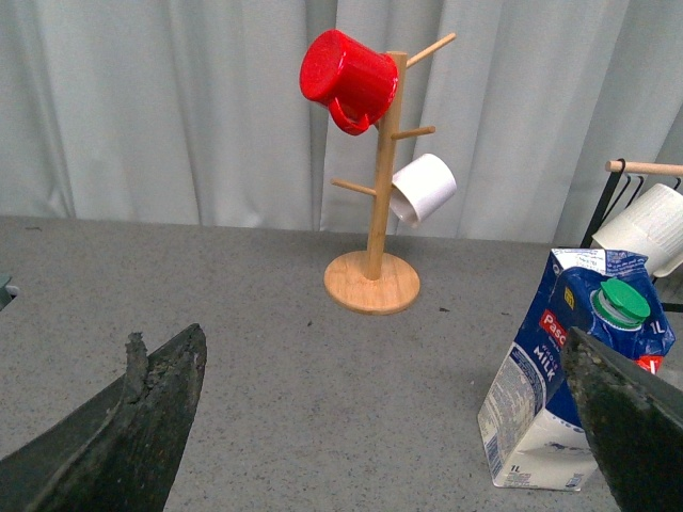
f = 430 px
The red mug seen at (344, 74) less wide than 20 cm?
yes
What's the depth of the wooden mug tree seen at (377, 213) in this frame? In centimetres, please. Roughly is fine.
51
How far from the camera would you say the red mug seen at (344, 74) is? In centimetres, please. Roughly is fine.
37
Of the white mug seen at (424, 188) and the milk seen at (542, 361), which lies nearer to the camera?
milk
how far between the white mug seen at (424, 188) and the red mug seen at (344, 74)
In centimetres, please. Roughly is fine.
18
